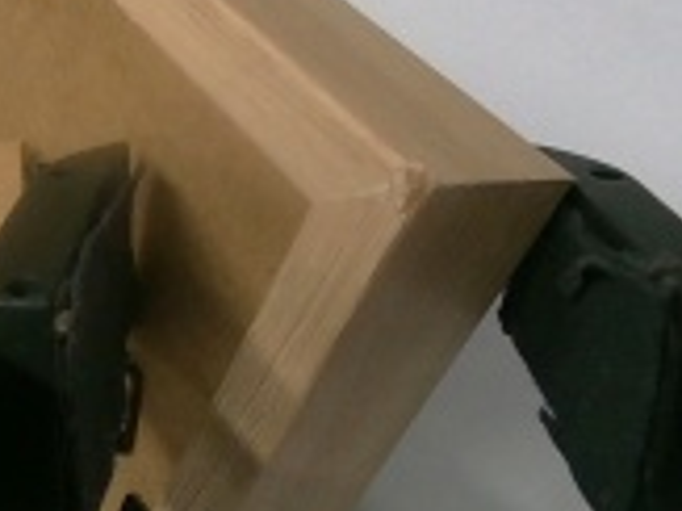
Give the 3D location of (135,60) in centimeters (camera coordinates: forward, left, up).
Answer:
(9.6, 2.2, 2.1)

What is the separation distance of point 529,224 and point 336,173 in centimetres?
2.4

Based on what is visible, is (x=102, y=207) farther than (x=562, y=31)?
No

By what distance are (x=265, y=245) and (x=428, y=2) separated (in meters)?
0.159

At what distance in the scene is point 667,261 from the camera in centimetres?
7.7

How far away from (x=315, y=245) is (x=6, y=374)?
0.085 feet

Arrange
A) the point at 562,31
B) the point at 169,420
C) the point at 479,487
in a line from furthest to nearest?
1. the point at 562,31
2. the point at 479,487
3. the point at 169,420

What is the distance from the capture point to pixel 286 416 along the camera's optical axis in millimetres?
76

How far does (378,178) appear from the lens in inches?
2.70

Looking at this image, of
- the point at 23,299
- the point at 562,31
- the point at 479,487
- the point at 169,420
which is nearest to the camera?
the point at 23,299

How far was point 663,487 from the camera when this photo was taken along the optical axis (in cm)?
7.7

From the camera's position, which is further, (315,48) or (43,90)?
(43,90)

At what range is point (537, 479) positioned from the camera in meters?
0.165

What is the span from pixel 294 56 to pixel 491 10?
15.8 cm

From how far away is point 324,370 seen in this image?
0.244 feet

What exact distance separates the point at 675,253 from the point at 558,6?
156 millimetres

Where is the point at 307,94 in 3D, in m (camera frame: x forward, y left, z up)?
(0.073, 0.003, 0.013)

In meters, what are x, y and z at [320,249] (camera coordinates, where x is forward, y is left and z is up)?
(0.072, 0.002, 0.001)

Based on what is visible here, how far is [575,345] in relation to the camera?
0.279 feet

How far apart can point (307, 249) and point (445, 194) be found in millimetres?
12

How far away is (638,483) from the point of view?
0.077m

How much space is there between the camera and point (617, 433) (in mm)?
79
